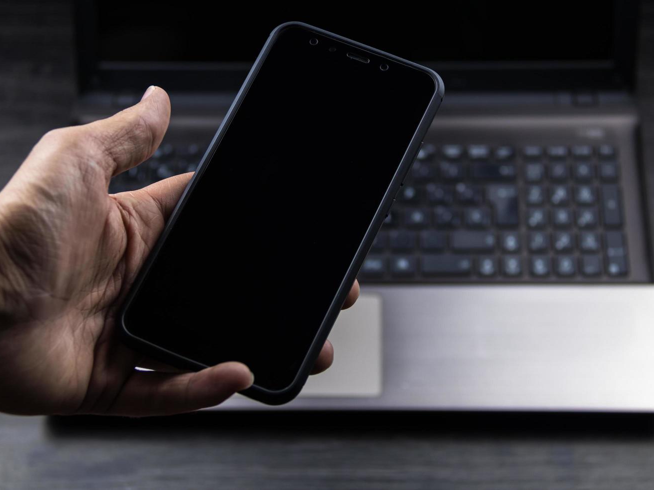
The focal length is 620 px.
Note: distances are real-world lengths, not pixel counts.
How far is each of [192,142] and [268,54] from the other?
0.47 ft

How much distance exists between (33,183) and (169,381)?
0.13 meters

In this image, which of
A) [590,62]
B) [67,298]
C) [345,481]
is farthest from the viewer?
[590,62]

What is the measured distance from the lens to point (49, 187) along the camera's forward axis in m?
0.31

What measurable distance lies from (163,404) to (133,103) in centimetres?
26

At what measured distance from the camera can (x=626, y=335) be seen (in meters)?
0.42

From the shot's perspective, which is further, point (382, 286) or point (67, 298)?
point (382, 286)

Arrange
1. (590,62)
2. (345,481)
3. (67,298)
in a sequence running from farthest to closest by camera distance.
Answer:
1. (590,62)
2. (345,481)
3. (67,298)

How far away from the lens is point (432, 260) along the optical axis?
0.45m

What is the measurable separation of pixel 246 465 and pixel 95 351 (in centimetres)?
13

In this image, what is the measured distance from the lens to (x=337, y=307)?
35cm

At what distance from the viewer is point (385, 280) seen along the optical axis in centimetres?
45

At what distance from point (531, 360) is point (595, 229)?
0.11 meters

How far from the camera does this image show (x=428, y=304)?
0.44m

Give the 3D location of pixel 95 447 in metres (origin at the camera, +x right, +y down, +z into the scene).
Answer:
(-0.16, 0.14, 0.42)

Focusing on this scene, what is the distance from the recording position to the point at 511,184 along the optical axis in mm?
472

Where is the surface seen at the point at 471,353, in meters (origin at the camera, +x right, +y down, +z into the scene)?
(0.10, 0.07, 0.43)

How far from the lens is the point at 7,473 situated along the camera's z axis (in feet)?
1.37

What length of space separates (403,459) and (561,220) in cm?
21

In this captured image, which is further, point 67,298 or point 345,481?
point 345,481

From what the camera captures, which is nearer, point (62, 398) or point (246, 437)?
point (62, 398)

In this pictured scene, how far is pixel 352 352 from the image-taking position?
43 cm

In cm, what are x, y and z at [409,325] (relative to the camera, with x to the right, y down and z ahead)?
(6, 6, 44)
